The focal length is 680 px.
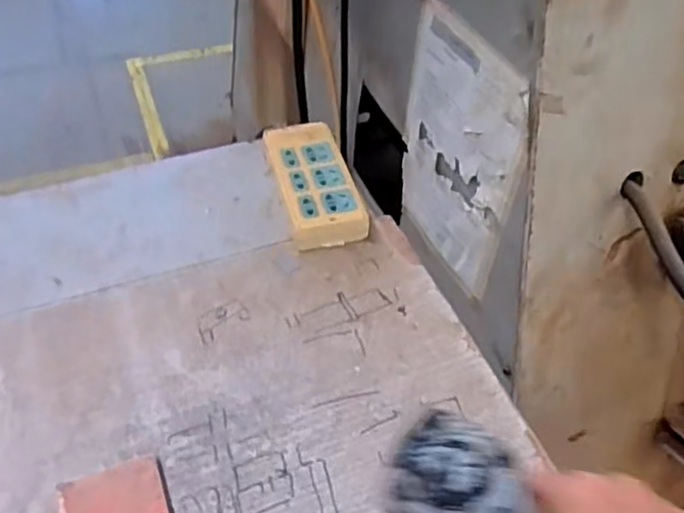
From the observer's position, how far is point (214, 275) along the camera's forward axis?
673mm

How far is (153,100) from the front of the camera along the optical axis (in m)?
2.226

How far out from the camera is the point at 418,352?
0.622 meters

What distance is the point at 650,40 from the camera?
0.648m

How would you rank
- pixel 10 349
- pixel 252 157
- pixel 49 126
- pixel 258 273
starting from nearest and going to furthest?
1. pixel 10 349
2. pixel 258 273
3. pixel 252 157
4. pixel 49 126

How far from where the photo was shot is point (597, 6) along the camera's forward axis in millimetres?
600

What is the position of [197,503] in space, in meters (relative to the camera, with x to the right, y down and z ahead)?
(-0.110, 0.187, 0.517)

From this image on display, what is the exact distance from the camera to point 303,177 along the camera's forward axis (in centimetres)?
71.9

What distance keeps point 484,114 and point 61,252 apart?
1.494ft

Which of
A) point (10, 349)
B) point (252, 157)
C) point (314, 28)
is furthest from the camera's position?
point (314, 28)

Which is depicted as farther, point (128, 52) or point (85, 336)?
point (128, 52)

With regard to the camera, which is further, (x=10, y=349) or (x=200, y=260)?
(x=200, y=260)

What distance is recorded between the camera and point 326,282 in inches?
26.41

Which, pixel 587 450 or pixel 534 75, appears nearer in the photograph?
pixel 534 75

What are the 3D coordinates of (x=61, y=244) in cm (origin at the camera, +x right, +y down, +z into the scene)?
(-28.6, -1.2, 69.4)

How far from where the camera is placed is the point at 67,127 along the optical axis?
2030 millimetres

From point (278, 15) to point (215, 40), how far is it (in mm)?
1434

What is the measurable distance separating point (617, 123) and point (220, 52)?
1.991 metres

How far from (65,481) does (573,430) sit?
0.641 m

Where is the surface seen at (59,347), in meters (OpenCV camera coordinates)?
(-0.249, 0.080, 0.600)

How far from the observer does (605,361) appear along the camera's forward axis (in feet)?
2.784

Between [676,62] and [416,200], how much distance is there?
1.136 ft

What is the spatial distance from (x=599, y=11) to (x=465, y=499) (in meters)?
0.473
